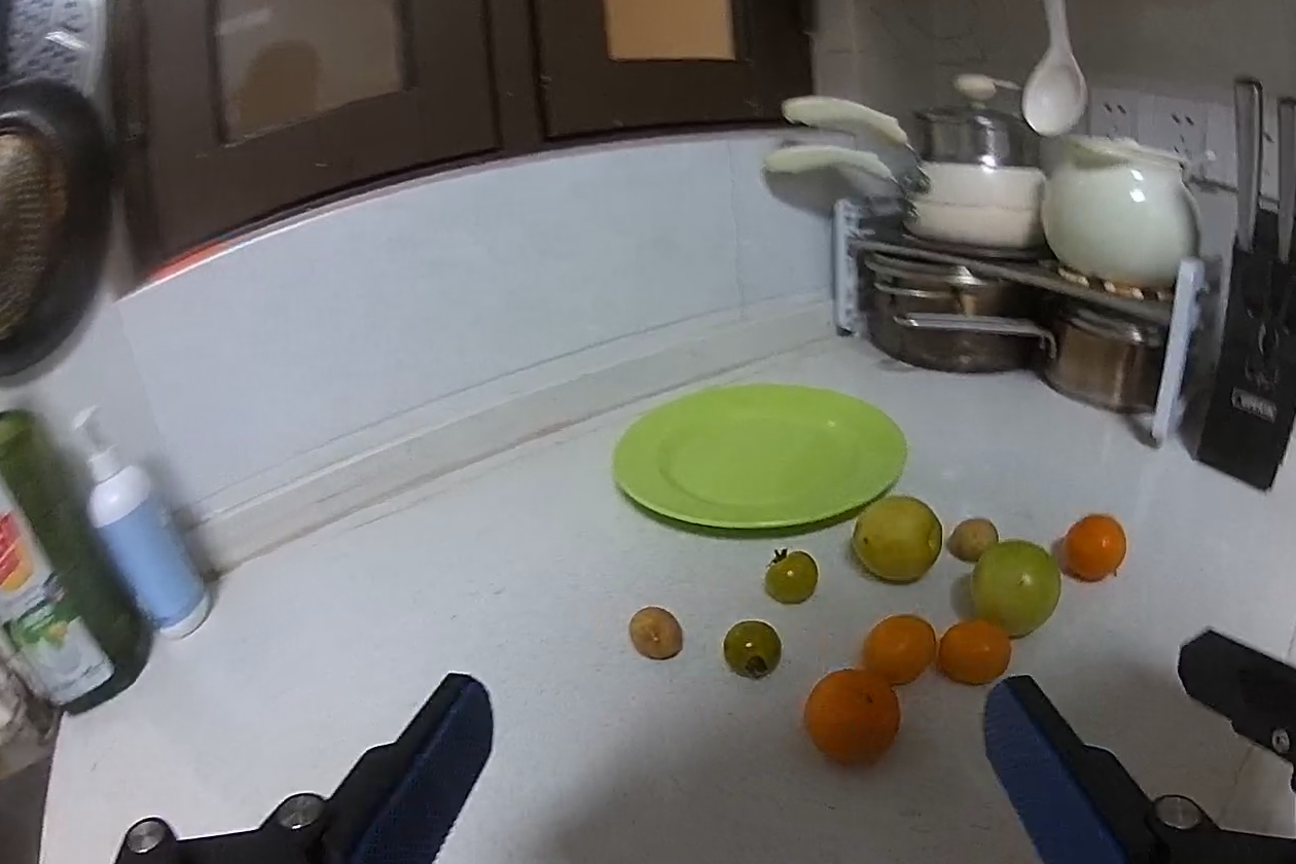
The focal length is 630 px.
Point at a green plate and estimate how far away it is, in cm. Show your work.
Position in the image: (760, 456)
Edges: (612, 455), (905, 464)
Size in the image = sqrt((905 - 612)**2 + (464 - 455)**2) = 293 px
Actual size ~ 22.2 cm
Distance = focal length * actual size / size in the image = 630 * 22.2 / 293 = 47.7 cm
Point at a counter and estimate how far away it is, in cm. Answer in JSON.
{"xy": [436, 630], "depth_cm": 35.2}
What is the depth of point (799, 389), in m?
0.567
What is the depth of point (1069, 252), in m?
0.480
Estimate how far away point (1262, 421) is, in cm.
39.4
